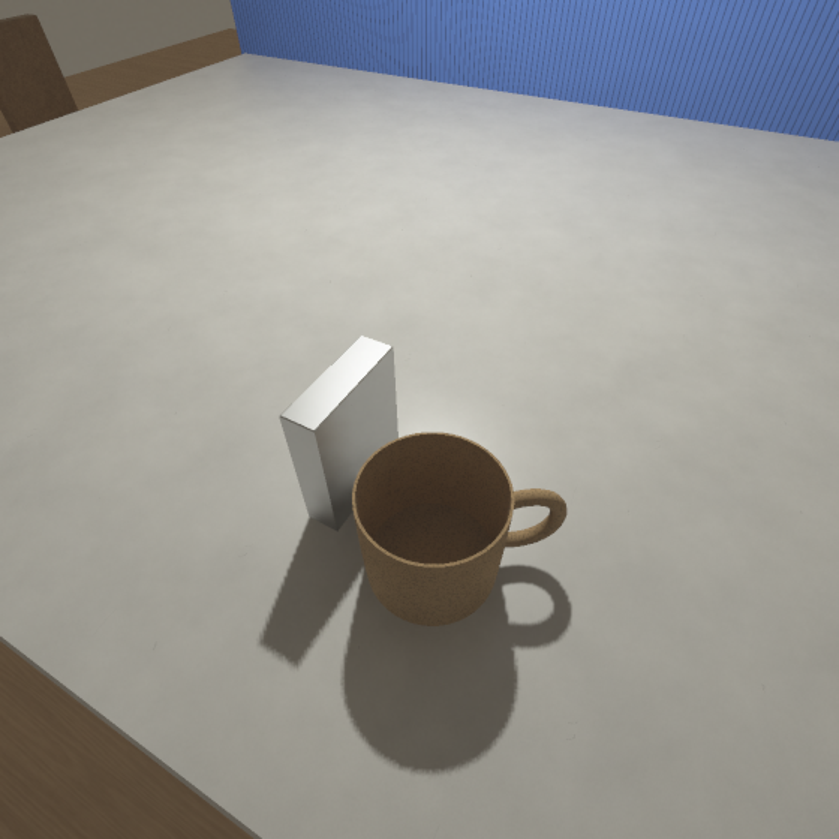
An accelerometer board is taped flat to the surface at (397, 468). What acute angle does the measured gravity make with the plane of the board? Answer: 0°
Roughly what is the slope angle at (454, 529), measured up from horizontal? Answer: 0°
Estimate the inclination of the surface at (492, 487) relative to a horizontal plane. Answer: 90°
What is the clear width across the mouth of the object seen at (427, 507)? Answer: 9 centimeters
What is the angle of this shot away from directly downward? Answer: 43°
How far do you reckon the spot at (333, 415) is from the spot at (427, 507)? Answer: 11 centimeters
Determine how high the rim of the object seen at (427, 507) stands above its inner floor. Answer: 7 centimeters
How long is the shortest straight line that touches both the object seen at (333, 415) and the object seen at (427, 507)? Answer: 2 centimeters
